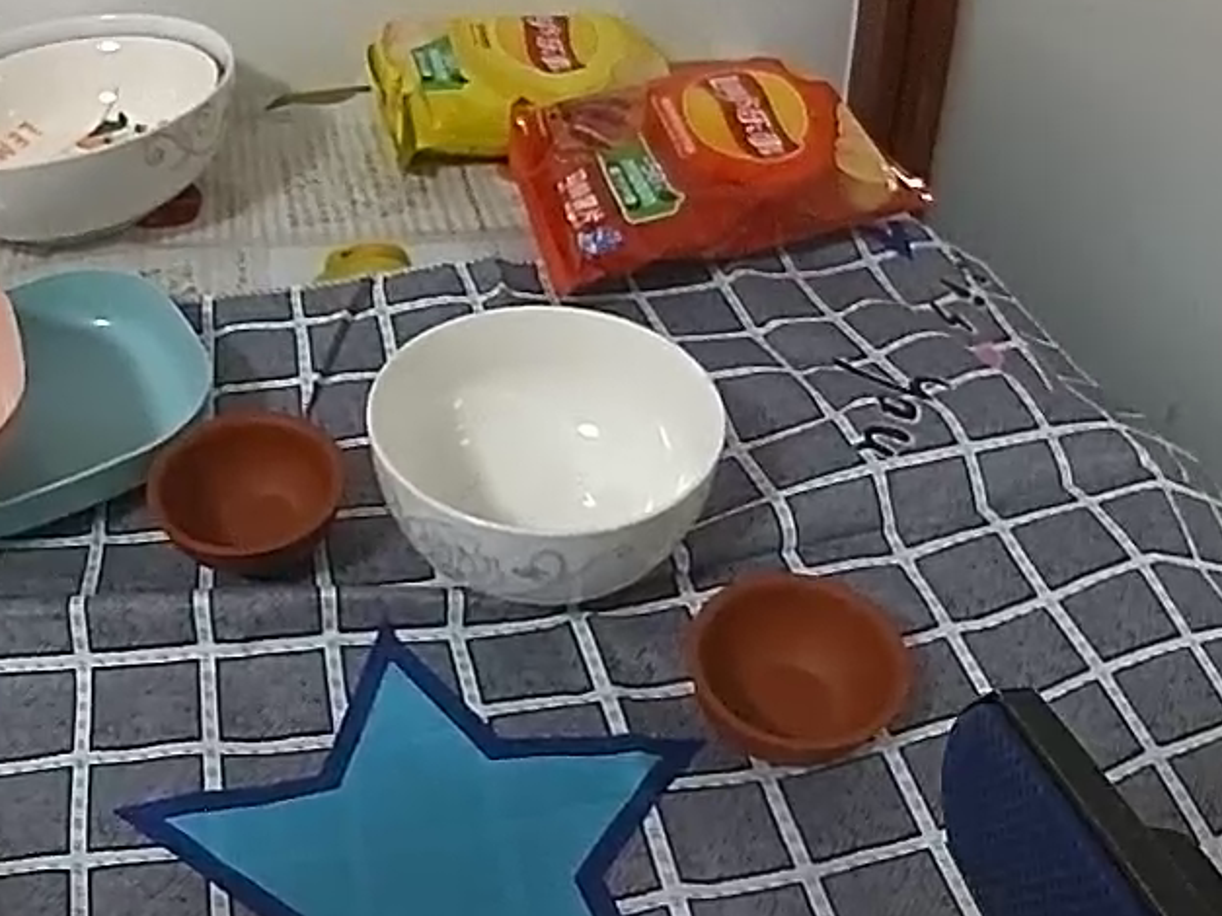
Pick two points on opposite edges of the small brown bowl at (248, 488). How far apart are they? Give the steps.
Physical size: about 7.2 cm
Edge pixels: (147, 490), (343, 490)
Size in the image = 343 - 147 = 196 px
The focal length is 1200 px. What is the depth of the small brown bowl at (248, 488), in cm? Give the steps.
Distance from the camera = focal length * physical size / size in the image = 1200 * 7.2 / 196 = 44.1 cm
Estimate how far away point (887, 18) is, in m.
0.761
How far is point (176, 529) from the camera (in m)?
0.406
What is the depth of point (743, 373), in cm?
50.5
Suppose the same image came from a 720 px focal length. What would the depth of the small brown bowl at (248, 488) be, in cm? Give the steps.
Distance from the camera = focal length * physical size / size in the image = 720 * 7.2 / 196 = 26.4 cm
